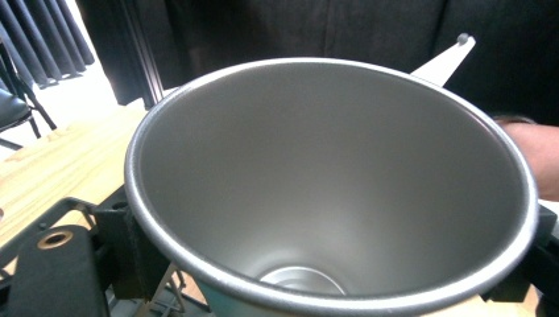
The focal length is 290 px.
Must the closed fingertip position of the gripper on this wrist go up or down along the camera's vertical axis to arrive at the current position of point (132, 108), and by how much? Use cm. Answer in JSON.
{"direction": "up", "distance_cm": 9.0}

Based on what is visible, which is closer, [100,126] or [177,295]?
[177,295]

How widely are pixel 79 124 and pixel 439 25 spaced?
3.252 ft

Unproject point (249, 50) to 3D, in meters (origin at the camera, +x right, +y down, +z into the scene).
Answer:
(-0.125, -0.450, 1.194)

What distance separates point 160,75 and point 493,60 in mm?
1336

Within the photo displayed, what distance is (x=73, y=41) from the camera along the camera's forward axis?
6.235 feet

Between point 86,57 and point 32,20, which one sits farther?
point 86,57

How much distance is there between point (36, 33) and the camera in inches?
67.93

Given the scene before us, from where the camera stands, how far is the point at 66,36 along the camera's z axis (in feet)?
6.130

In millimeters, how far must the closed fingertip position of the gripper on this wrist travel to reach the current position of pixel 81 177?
344

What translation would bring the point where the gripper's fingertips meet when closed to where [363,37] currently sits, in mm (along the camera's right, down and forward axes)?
(280, -426, 873)

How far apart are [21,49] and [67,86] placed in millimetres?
310

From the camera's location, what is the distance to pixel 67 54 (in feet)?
6.197

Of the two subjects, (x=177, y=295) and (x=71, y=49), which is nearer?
(x=177, y=295)

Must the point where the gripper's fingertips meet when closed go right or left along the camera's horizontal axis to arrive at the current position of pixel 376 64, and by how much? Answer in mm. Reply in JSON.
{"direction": "right", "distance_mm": 334}

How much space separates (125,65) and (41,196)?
1112 millimetres

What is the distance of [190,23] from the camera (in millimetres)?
1255

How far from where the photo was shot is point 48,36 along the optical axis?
1.802 meters

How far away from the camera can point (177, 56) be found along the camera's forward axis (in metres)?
1.401

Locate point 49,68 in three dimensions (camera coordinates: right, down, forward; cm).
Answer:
(-150.9, -59.4, 186.0)

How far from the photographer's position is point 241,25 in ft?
3.763

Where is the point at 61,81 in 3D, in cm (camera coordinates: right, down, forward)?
(-153.8, -54.6, 199.9)

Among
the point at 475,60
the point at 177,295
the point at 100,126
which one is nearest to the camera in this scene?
the point at 177,295

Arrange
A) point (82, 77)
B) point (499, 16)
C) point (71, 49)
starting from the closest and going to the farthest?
point (499, 16) → point (71, 49) → point (82, 77)

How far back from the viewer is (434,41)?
90.9 centimetres

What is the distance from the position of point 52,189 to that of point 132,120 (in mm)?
152
